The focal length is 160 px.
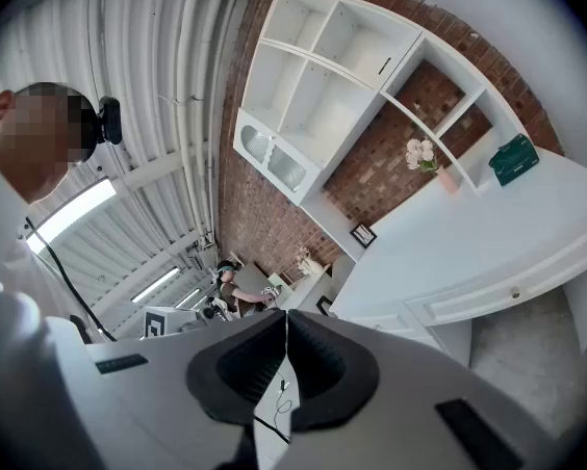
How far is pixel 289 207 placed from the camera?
4.889ft

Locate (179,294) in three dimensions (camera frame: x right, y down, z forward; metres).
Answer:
(-3.305, 1.759, 3.800)

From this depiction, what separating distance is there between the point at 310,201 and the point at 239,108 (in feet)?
2.396

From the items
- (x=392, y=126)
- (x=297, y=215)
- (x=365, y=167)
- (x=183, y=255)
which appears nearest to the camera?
(x=392, y=126)

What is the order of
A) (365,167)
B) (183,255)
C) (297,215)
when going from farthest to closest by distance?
1. (183,255)
2. (297,215)
3. (365,167)

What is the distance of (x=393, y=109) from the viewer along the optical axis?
0.596 meters

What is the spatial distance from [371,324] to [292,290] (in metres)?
1.253

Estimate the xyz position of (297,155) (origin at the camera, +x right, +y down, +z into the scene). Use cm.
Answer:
(2.0, -40.3, 74.6)

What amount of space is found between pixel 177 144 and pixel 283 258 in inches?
77.85

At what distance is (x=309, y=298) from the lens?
51.26 inches

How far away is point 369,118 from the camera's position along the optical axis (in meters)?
0.600

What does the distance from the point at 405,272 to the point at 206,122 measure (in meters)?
2.060

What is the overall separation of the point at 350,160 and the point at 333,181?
7.59 inches

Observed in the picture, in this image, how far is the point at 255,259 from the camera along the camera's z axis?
111.36 inches

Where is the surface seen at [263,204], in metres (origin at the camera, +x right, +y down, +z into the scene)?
(-0.332, -0.345, 1.724)

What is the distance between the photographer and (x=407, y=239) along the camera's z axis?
2.203 feet

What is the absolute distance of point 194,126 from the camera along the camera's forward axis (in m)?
1.255

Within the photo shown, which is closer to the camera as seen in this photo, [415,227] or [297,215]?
[415,227]

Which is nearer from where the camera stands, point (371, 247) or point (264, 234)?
point (371, 247)

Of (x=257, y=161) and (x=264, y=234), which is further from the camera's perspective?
(x=264, y=234)

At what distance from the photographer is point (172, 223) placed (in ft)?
7.765

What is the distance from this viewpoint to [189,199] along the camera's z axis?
2325 millimetres

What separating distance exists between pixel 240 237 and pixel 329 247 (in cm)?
176.8
